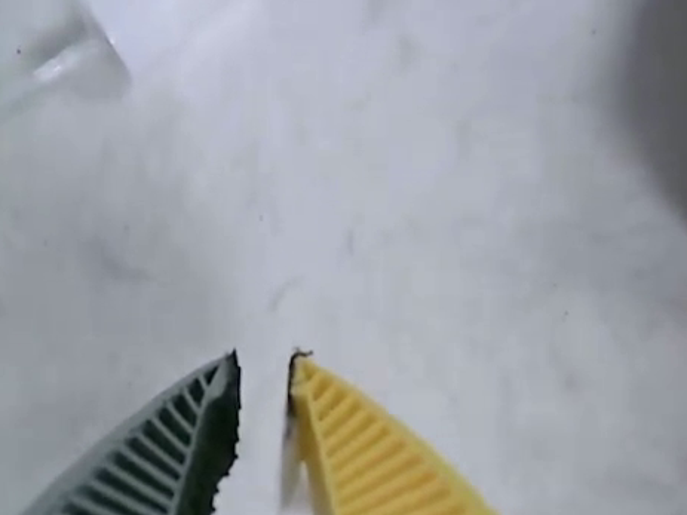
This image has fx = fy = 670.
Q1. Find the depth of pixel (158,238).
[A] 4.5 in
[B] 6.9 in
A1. [B] 6.9 in

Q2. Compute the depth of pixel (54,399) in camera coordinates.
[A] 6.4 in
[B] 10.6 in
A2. [A] 6.4 in

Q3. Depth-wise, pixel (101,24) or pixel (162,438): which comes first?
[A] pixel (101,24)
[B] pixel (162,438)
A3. [B] pixel (162,438)

